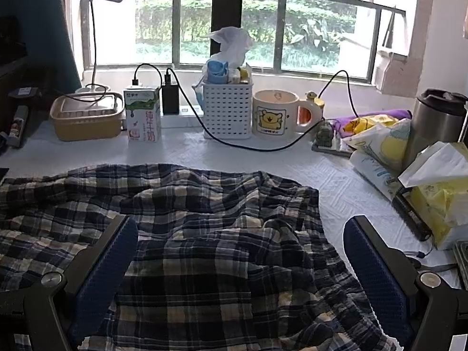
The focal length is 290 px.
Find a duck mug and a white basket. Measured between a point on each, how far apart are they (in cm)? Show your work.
Duck mug: pixel (276, 107), depth ≈ 56.1 cm
White basket: pixel (226, 103), depth ≈ 55.4 cm
Gap across the image ≈ 9.7 cm
Depth gap = 56.1 - 55.4 = 0.7 cm
Straight-line distance = √(gap across the image² + depth gap²) = √(9.7² + 0.7²) = 9.7 cm
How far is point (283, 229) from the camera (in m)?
0.26
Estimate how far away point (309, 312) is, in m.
0.21
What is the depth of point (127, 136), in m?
0.56
